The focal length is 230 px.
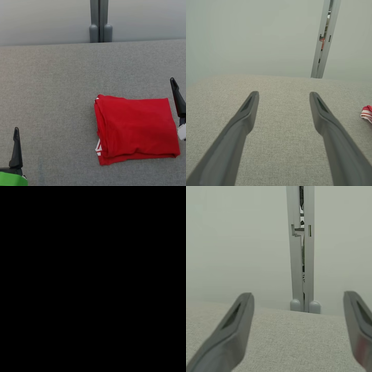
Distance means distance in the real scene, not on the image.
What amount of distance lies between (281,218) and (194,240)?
350 millimetres

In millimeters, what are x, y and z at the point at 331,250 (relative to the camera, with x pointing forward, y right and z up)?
(690, 163, 88)

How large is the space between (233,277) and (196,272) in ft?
0.533

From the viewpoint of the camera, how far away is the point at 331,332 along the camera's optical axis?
1.348ft

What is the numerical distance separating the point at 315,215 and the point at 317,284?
0.225m

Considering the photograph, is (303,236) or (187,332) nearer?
(187,332)

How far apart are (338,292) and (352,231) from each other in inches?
7.98

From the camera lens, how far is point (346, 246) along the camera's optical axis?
67.0cm

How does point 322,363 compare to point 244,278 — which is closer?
point 322,363

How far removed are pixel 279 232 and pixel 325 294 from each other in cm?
25.6

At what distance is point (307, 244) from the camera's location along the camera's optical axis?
71.0cm

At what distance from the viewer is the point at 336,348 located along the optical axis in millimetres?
364

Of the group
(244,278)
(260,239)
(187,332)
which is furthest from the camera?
(244,278)

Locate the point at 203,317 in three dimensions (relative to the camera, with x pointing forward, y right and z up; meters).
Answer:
(0.489, -0.161, -0.082)

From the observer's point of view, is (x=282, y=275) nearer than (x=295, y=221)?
No

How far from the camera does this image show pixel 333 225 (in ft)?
2.159

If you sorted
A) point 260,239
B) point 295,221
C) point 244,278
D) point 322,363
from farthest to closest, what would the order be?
point 244,278
point 260,239
point 295,221
point 322,363

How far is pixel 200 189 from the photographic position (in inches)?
29.75

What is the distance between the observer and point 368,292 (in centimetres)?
70.3

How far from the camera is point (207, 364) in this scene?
73mm

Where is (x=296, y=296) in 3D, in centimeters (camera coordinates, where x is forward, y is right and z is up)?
(80.0, 6.3, -6.1)

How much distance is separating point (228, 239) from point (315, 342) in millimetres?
534

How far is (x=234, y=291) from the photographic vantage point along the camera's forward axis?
87.8 cm
